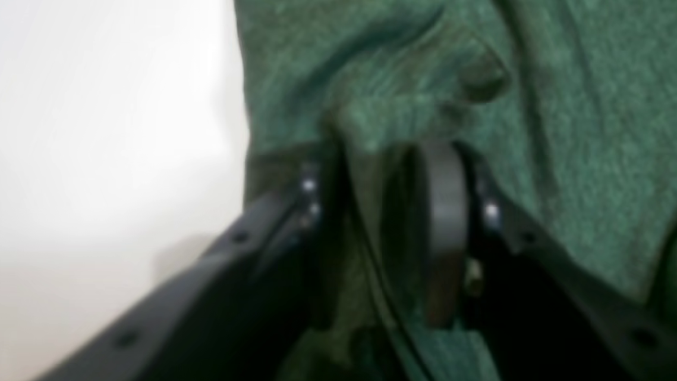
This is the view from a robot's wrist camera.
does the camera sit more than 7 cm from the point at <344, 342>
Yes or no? yes
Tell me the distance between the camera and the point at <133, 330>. 6.5 cm
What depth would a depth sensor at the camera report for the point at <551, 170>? 11.2 cm
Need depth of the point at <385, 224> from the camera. 10.8 cm
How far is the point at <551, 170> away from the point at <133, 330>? 10.0 cm
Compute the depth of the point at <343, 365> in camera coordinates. 11.1 cm
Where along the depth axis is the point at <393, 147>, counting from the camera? 10.8 cm
